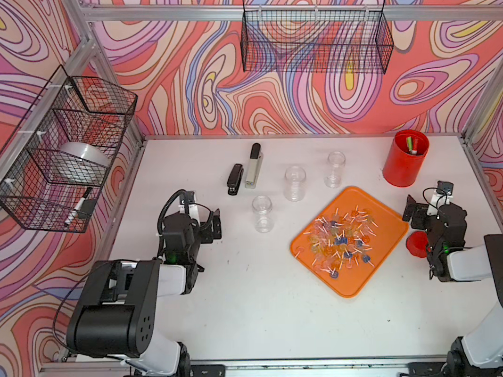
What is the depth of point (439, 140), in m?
1.24
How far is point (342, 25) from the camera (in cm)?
97.1
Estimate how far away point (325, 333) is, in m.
0.83
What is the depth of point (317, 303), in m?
0.86
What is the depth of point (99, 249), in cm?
100.6
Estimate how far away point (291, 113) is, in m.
1.20
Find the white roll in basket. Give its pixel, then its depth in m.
(73, 161), 0.711 m
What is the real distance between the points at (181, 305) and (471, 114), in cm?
111.1
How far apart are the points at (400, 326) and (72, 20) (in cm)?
113.2
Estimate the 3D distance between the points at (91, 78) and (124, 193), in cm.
41.2
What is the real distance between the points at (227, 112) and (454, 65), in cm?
74.0
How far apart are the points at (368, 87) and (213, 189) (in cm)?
59.8
